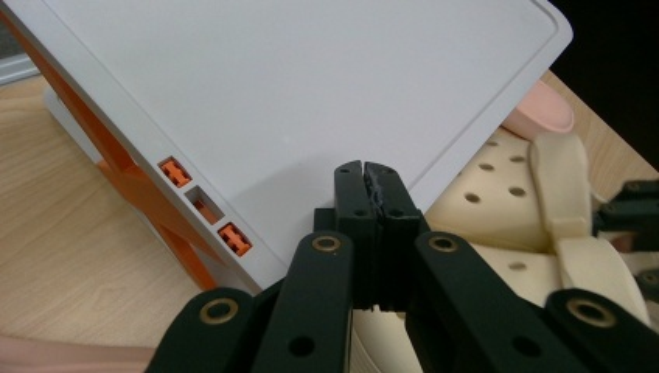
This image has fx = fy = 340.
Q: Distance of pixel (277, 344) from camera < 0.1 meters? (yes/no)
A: yes
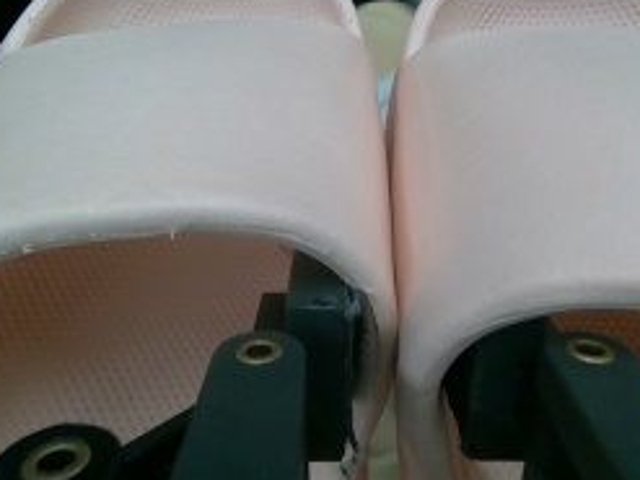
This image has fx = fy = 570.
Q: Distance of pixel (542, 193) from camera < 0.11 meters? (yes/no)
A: yes
